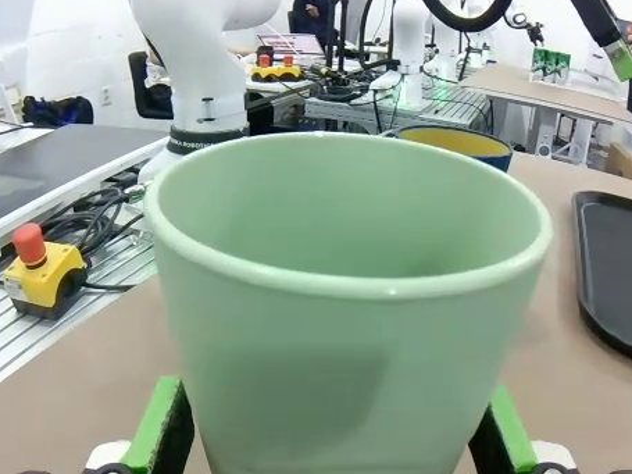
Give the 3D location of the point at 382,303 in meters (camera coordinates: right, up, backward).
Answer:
(0.009, -0.009, -0.067)

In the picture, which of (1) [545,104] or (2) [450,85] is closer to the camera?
(1) [545,104]

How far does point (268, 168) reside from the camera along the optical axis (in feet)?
0.417

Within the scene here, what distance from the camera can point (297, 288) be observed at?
0.067 meters

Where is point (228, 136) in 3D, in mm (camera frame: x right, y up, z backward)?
(-127, 145, -712)

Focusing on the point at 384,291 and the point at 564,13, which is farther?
the point at 564,13

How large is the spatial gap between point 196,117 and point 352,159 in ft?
1.971

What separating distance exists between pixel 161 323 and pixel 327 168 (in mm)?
230

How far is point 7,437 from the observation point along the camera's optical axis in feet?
0.718

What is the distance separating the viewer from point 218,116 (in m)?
0.689

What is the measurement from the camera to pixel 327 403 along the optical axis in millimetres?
76

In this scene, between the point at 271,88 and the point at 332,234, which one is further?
the point at 271,88

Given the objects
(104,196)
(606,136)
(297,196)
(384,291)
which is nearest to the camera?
(384,291)

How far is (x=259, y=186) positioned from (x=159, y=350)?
204 mm

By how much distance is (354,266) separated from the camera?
13.8 cm

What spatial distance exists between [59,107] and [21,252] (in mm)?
2083

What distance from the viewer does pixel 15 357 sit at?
47.0 centimetres

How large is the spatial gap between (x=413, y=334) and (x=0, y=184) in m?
0.909

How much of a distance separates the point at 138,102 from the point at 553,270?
2.454 meters

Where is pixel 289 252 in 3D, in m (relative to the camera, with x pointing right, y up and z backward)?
(-0.007, -0.004, -0.136)

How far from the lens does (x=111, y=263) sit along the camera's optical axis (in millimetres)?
654

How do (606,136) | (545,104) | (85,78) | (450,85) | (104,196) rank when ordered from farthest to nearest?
(606,136)
(85,78)
(450,85)
(545,104)
(104,196)

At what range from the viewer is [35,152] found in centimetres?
92.8
